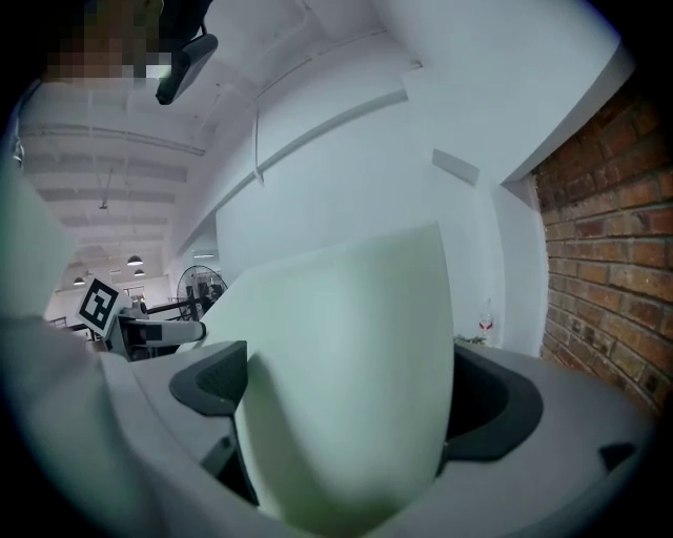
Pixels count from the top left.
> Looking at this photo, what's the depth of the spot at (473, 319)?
about 60.9 cm
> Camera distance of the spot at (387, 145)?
about 74.0 cm
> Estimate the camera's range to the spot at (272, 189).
about 116.6 cm
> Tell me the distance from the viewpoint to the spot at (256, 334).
about 12.1 cm
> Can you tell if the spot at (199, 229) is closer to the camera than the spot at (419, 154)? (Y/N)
N
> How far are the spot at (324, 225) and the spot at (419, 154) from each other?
about 66.8 cm
